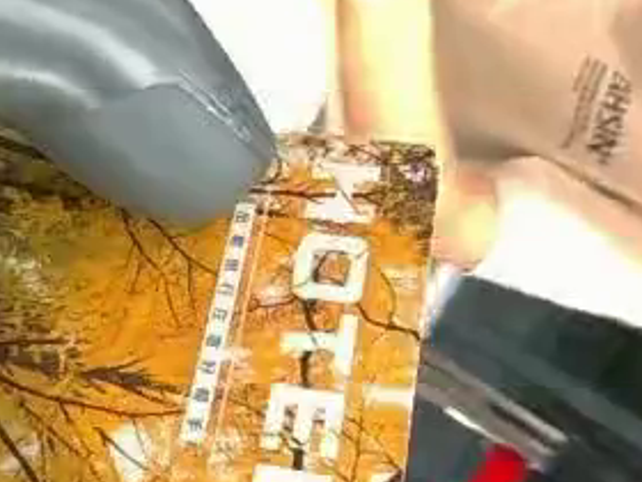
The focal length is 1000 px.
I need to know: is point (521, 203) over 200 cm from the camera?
no
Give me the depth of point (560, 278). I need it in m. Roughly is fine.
Roughly 0.80 m.
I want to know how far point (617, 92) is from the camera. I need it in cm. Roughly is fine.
It's about 85 cm away.
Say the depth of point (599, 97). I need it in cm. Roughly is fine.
Estimated at 86 cm.
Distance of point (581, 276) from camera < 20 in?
no
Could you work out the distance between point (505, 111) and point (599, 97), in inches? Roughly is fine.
They're about 3 in apart.
